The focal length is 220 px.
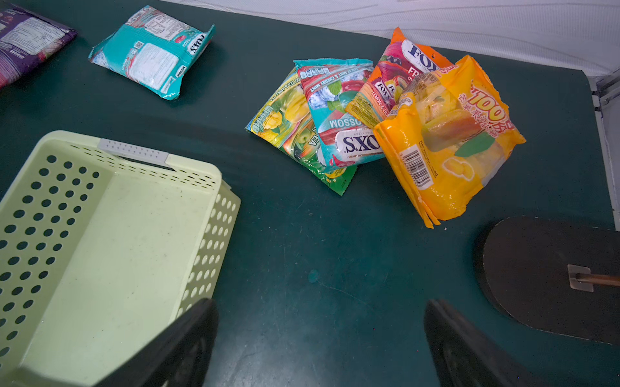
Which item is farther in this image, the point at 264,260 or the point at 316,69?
the point at 316,69

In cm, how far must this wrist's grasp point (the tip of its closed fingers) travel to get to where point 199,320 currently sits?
4.7

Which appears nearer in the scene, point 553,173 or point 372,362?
point 372,362

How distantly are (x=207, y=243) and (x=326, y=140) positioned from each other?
0.575 feet

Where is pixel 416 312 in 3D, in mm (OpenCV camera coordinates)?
(122, 141, 265)

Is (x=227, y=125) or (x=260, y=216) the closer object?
(x=260, y=216)

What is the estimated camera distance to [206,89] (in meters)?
0.362

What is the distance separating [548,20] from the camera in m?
0.309

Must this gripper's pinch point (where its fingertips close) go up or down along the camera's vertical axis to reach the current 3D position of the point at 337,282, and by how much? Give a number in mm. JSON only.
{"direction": "down", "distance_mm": 60}

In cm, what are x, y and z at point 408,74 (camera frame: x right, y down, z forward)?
(13.8, -16.1, 32.5)

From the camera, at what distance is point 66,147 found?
0.244 m

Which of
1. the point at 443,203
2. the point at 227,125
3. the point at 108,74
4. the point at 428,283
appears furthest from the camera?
the point at 108,74

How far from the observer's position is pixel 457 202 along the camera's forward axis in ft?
0.794

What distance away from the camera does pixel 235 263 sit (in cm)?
28.0

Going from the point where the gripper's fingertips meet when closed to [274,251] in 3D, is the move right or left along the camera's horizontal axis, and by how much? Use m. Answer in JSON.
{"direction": "left", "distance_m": 0.055}

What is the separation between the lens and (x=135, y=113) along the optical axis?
34.8 cm

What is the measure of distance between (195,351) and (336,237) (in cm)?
22.5

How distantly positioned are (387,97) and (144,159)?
0.989 ft

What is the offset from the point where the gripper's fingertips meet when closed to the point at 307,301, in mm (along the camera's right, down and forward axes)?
(-12, 79, 173)

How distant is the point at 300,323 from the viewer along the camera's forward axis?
26.2 cm

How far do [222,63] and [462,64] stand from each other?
36.7 centimetres

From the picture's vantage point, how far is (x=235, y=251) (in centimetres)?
28.5

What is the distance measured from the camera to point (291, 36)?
39.4 centimetres

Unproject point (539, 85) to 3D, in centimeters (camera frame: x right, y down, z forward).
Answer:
(37.0, -16.1, 35.9)

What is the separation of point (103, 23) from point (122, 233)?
0.396m

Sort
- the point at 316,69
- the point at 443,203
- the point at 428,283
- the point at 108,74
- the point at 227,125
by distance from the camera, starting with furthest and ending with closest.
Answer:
the point at 108,74 → the point at 227,125 → the point at 316,69 → the point at 428,283 → the point at 443,203

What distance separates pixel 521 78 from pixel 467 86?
197 mm
